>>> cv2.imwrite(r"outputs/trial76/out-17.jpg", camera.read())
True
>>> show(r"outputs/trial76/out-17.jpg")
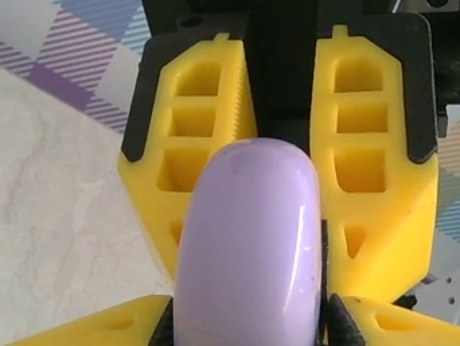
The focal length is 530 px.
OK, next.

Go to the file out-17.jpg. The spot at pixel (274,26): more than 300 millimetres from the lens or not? no
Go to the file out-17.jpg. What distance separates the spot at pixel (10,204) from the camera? approx. 512 millimetres
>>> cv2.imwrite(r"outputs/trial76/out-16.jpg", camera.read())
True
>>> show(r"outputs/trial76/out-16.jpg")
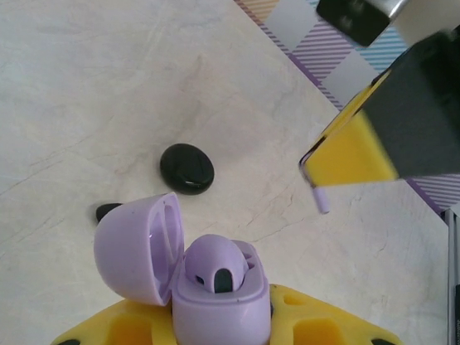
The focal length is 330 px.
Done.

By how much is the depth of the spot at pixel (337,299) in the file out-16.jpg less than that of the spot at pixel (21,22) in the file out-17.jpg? 383 millimetres
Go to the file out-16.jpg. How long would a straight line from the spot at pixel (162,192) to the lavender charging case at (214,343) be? approx. 217 millimetres
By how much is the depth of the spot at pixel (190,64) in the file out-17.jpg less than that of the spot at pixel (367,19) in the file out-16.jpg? 59 millimetres
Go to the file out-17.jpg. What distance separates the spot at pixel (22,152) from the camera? approx. 566 millimetres
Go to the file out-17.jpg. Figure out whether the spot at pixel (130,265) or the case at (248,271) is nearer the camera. the case at (248,271)
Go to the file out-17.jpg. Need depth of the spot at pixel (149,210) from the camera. approx. 111 millimetres
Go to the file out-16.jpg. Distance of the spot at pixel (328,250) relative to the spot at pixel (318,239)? approx. 16 millimetres
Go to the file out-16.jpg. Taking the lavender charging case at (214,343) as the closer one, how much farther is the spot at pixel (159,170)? approx. 222 millimetres
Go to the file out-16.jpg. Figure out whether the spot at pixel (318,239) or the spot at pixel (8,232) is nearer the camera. the spot at pixel (8,232)
